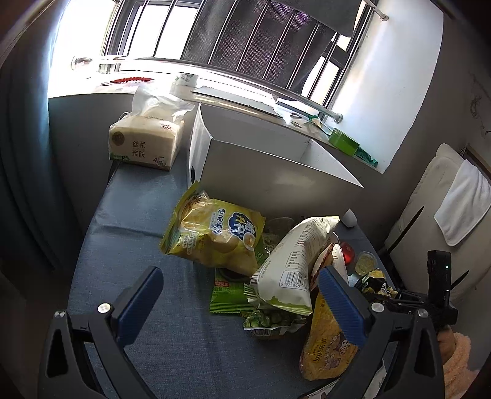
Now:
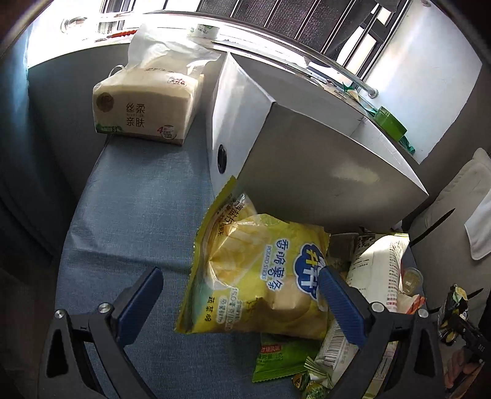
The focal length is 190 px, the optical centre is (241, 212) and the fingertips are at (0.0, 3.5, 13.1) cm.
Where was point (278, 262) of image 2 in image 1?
[219, 221]
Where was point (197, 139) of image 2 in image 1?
[180, 166]
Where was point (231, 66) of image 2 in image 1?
[199, 115]
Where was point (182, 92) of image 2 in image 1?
[169, 135]
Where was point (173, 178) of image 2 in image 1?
[163, 190]
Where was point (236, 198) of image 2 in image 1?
[199, 193]
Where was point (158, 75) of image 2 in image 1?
[153, 122]
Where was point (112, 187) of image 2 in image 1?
[123, 194]
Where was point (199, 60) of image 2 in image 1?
[180, 111]
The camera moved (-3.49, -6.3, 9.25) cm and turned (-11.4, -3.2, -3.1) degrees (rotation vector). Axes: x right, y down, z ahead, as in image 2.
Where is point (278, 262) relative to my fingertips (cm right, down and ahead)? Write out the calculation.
Same point in image 1: (219, 221)
Lens distortion: small
Without the rotation = (219, 221) rotated by (11.4, 3.2, 3.1) degrees = (230, 182)
Disparity in y = 182 - 262 = -80 px
Pixels from centre = 182 - 212 = -30 px
Depth = (focal length × move down - pixels from centre × move ahead) / disparity = (190 × (-6.3) - (-30) × 9.25) / (-80) = (-1197 - (-277.5)) / (-80) = -919.5 / (-80) = 11.5 cm
Right of the camera ≈ 2.3 cm
Down from the camera ≈ 3.2 cm
Offset = (right, down, depth) - fingertips = (2.3, 3.2, 11.5) - (0.0, 3.5, 13.1) = (2.3, -0.3, -1.6) cm
Is that point where the fingertips would close? maybe
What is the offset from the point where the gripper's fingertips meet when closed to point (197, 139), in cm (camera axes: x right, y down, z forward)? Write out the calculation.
Same point in image 1: (180, 166)
Lens distortion: too large to triangulate
Depth ≈ 23.5 cm
Right of the camera ≈ -5.9 cm
Down from the camera ≈ -9.8 cm
Offset = (right, down, depth) - fingertips = (-5.9, -9.8, 23.5) - (0.0, 3.5, 13.1) = (-5.9, -13.3, 10.4) cm
Is that point where the fingertips would close? no
